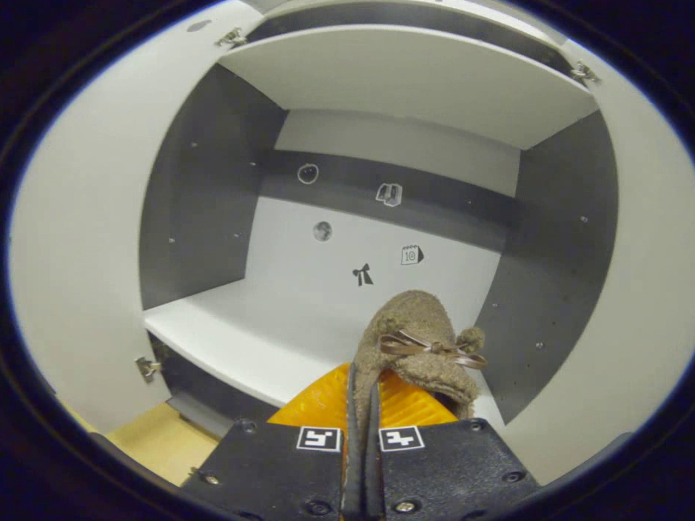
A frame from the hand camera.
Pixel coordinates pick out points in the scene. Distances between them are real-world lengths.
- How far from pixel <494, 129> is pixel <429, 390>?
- 17.1 in
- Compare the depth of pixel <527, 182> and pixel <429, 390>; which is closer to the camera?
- Pixel <429, 390>
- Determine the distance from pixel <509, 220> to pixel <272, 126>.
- 19.6 in
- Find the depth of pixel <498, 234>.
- 14.0 in
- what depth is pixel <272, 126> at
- 15.6 in
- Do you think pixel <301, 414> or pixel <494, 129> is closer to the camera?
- Pixel <301, 414>
